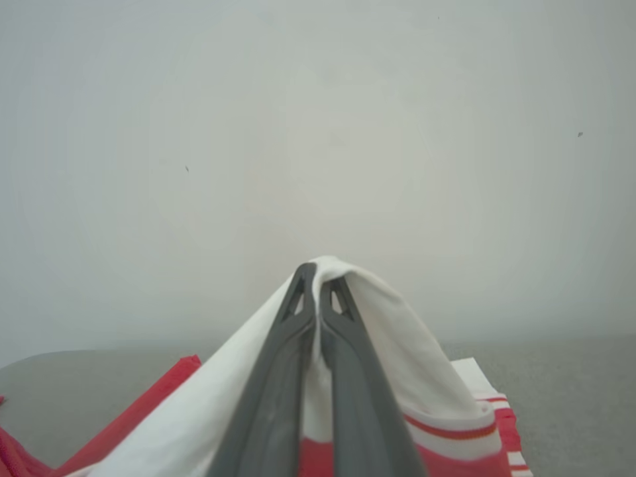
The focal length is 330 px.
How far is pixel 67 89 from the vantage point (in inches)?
22.70

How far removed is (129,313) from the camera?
0.675 metres

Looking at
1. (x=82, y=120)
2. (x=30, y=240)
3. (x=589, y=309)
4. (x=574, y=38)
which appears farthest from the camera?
(x=30, y=240)

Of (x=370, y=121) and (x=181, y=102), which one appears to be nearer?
(x=370, y=121)

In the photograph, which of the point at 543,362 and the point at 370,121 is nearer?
the point at 543,362

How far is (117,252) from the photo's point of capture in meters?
0.640

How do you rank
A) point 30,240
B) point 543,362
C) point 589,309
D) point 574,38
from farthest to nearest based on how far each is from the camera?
point 30,240 → point 589,309 → point 574,38 → point 543,362

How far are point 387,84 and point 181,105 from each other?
0.320 metres

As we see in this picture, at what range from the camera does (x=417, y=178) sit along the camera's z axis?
47.1 cm

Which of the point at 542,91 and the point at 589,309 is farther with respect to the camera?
the point at 589,309

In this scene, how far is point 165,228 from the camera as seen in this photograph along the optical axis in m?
0.598

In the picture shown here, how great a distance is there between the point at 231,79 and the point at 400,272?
388 mm

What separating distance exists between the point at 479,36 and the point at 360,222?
0.282 m

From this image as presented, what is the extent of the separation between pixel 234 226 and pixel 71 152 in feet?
1.110

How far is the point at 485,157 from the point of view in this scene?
442 mm

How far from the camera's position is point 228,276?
0.591 meters

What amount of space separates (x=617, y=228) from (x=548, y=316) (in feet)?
0.503

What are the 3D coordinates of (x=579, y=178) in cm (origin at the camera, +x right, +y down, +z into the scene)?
(34.7, -8.0, 41.9)

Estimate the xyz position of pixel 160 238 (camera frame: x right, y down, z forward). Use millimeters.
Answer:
(-288, 0, 605)

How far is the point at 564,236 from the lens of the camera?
440 mm

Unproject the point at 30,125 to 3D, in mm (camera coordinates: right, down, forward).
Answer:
(-535, -210, 616)

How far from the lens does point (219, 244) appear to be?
1.897ft

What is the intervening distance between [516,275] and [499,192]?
0.128m
